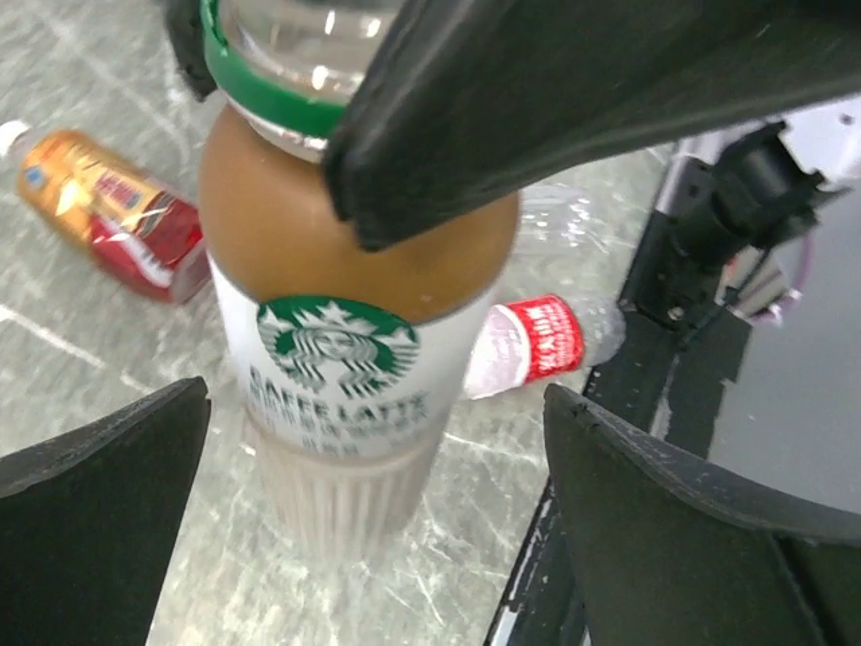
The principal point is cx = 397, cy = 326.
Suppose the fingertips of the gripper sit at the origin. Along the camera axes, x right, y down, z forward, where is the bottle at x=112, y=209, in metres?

(-0.193, -0.099, 0.253)

